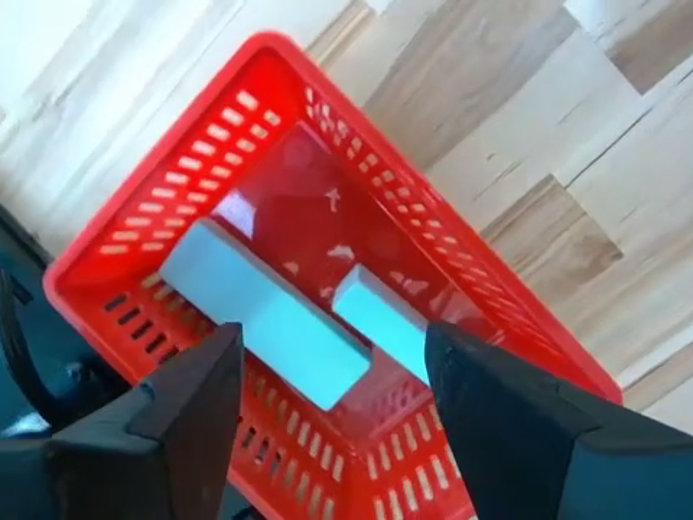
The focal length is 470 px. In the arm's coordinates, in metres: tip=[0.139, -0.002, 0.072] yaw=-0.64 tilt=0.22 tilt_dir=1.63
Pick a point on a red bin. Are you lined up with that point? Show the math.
Red bin: at (121, 246)
Going straight down, the gripper lands at: (351, 286)
Gap right in the image ≈ -0.081 m
Gap up in the image ≈ 0.015 m
Image right, in the arm's axes = (cos(yaw), sin(yaw)) = (cos(-0.64), sin(-0.64)) = (0.802, -0.597)
Image up, in the arm's axes = (-sin(yaw), cos(yaw)) = (0.597, 0.802)
Move = gap right × image right + gap up × image up = -0.081 × (0.802, -0.597) + 0.015 × (0.597, 0.802) = (-0.056, 0.060) m
Target = tip + move = (0.139, -0.002) + (-0.056, 0.060) = (0.083, 0.058) m
Length of the move = √((-0.056)² + 0.060²) = 0.082 m
Lined up (within 0.02 m)? 0.082 ≥ 0.02, so no
